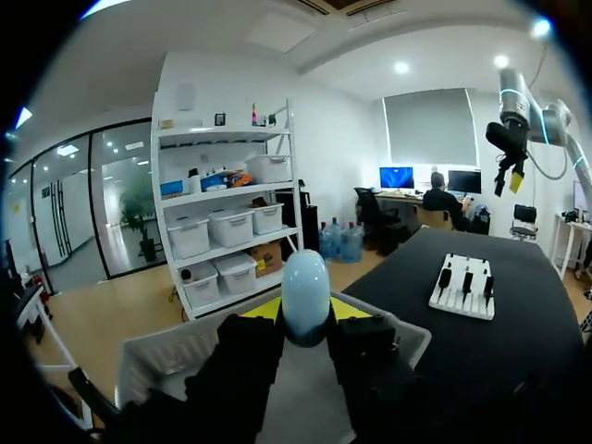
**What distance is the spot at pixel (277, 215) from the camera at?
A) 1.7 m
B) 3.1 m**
A

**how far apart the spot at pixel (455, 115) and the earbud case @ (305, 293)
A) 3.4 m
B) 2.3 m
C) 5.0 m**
A

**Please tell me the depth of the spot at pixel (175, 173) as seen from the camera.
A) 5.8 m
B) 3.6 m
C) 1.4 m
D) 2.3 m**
C

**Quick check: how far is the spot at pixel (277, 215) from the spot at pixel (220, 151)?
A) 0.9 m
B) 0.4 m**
A

